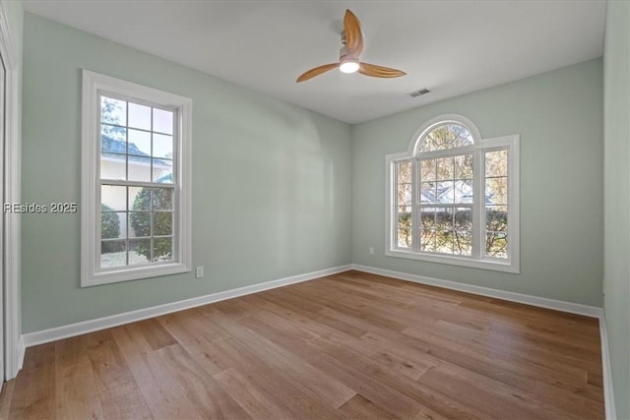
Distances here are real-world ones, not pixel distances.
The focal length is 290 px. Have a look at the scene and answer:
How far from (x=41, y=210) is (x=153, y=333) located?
4.53 ft

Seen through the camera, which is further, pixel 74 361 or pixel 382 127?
pixel 382 127

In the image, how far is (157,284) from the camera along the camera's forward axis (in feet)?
9.89

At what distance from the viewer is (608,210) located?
208 cm

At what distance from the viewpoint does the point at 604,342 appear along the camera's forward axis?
7.47 feet

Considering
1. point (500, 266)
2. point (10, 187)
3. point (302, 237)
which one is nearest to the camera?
point (10, 187)

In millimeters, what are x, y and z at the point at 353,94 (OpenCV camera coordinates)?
(539, -1596, 4000)

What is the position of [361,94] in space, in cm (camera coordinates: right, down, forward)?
(65, -160, 400)

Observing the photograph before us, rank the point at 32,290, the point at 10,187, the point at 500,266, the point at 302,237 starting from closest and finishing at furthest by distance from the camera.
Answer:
the point at 10,187
the point at 32,290
the point at 500,266
the point at 302,237

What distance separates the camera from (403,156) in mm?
4602

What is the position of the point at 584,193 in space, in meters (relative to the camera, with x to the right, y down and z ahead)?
(2.86, -0.18, 3.06)

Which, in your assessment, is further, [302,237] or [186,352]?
[302,237]

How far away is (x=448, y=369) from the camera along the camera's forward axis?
6.59ft

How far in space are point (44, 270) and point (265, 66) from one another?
2826mm

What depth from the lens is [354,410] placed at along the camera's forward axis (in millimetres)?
1605

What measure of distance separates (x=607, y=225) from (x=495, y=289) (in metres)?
1.73

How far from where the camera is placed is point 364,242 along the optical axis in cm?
516

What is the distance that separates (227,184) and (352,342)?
231 centimetres

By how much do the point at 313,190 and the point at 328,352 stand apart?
2.81m

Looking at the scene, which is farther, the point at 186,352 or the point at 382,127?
the point at 382,127

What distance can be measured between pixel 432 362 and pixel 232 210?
2.67m

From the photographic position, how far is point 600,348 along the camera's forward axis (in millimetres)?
2275

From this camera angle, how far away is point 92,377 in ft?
6.23
